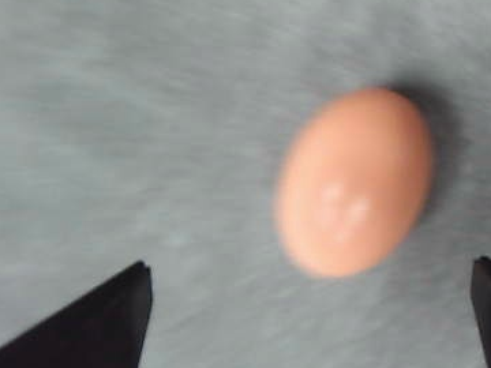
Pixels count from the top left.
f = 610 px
What's the distance between the gripper's fingertips and the egg? -> Distance is 5.3 cm.
